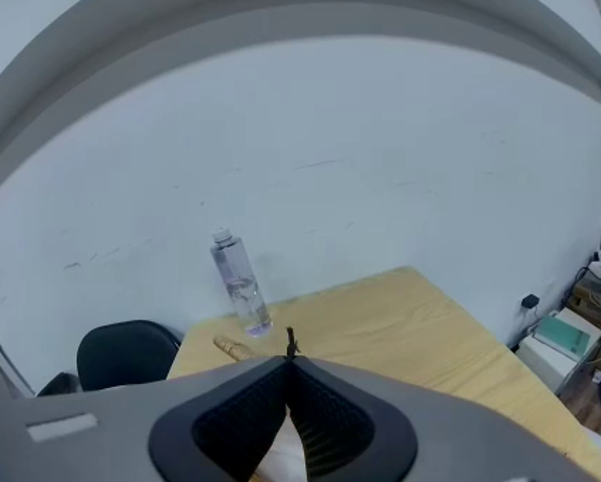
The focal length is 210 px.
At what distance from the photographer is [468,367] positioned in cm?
24.4

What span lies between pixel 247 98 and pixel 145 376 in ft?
2.408

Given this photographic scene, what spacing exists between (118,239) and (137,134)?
0.824ft

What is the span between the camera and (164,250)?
449 mm

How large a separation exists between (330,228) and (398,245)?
18.7cm

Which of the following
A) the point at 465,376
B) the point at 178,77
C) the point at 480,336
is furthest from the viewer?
the point at 178,77

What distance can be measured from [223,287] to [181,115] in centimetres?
39.9

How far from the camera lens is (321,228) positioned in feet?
1.581

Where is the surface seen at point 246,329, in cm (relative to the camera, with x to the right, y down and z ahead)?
(-11.3, 18.5, 42.0)

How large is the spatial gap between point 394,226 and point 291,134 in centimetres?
31.8

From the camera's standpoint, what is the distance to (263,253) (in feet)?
1.579

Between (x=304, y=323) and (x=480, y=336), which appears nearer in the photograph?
(x=480, y=336)

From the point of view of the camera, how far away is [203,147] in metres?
0.406

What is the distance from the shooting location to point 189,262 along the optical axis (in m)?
0.464

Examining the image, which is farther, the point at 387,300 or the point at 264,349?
the point at 387,300

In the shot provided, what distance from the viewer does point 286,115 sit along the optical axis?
41.2 centimetres

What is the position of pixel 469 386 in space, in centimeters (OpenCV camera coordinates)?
(24.0, 19.9, 21.8)

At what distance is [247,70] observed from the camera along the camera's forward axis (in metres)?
0.376

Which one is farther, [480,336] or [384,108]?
[384,108]

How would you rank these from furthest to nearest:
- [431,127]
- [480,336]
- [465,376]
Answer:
[431,127]
[480,336]
[465,376]

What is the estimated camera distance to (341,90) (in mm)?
409

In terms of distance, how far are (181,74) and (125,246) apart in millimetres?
413

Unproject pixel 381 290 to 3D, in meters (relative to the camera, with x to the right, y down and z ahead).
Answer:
(0.187, 0.113, 0.469)
